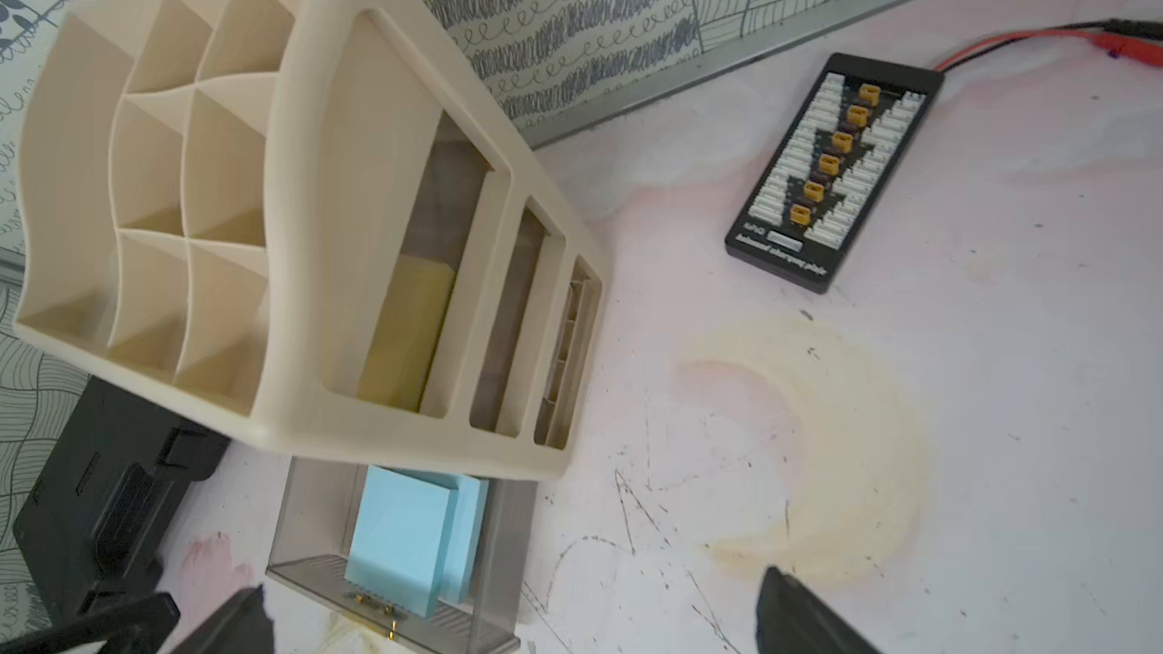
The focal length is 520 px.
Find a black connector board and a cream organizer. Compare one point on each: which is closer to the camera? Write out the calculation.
Black connector board: pixel (826, 174), depth: about 33.2 cm
Cream organizer: pixel (317, 261), depth: about 15.8 cm
Depths: 15.8 < 33.2
Closer: cream organizer
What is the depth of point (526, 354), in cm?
30.5
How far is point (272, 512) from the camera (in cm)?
48.8
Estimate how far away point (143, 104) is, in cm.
21.0
